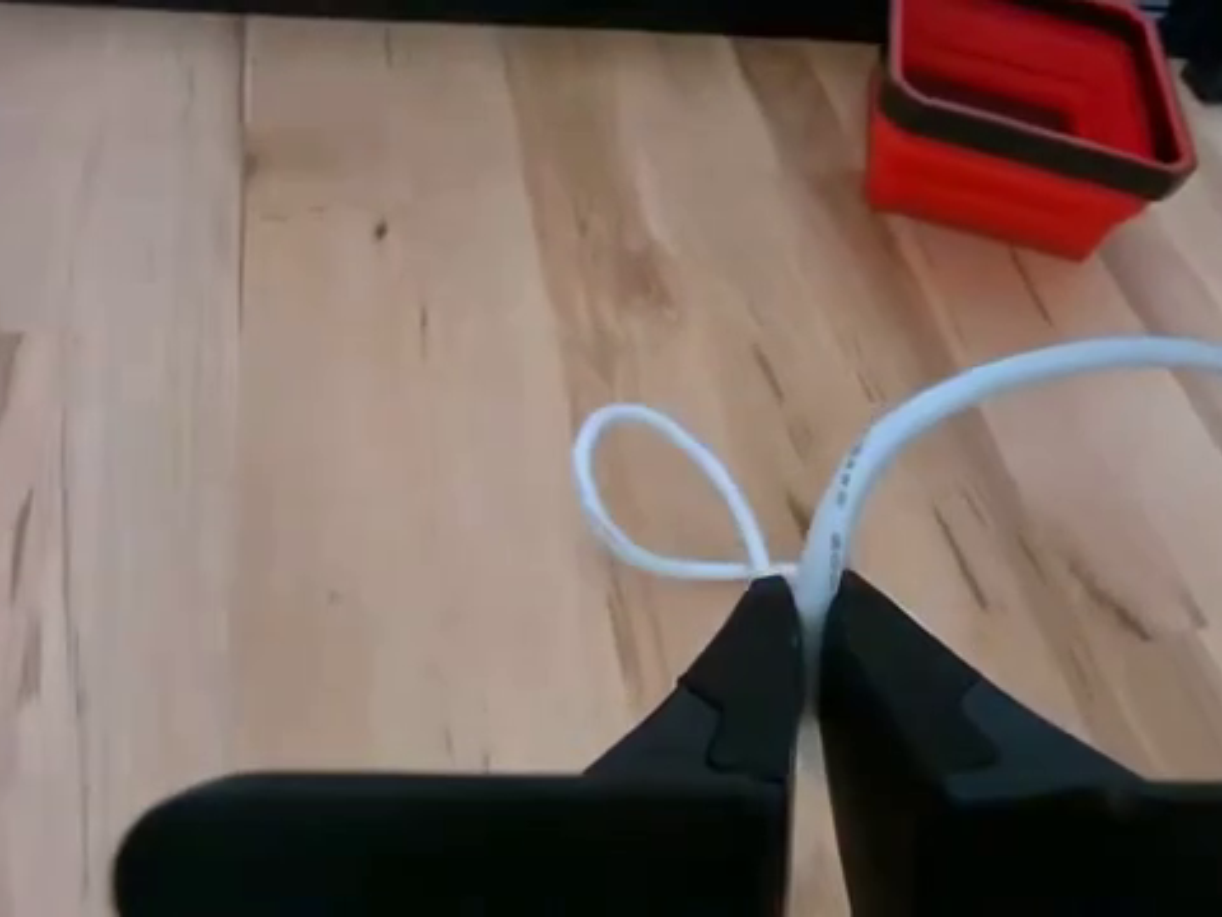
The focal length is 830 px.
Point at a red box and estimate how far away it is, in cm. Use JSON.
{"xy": [1029, 141], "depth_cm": 27.8}
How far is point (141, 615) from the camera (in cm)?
18.7
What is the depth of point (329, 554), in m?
0.204
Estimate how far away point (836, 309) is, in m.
0.285
